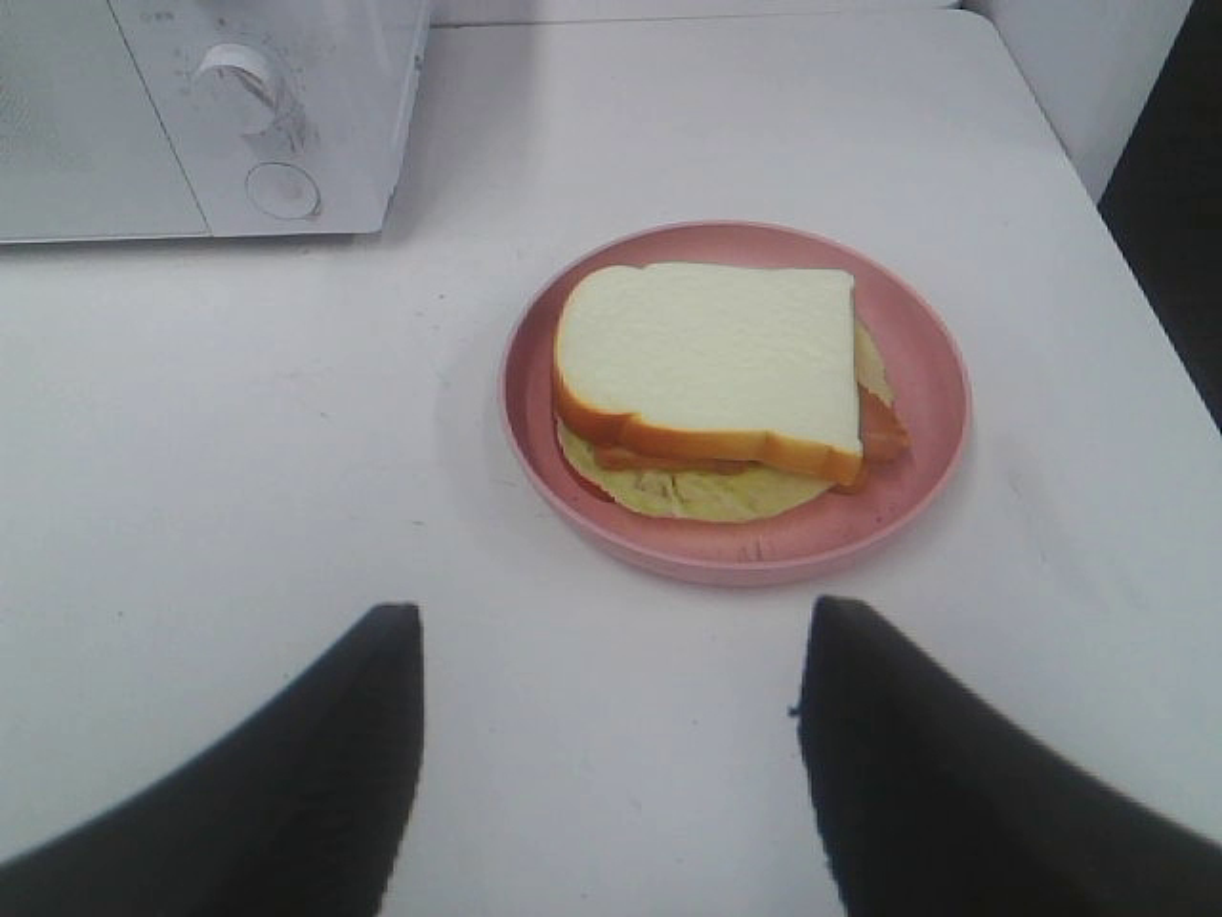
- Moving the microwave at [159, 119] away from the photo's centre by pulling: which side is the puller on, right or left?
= left
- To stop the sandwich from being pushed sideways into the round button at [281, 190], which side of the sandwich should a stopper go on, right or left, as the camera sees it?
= left
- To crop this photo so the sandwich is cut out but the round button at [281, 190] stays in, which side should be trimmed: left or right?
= right
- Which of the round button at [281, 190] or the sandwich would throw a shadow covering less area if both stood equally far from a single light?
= the round button
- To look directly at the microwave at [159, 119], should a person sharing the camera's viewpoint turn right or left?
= left
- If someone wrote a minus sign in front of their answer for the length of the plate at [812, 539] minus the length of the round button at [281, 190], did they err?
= yes
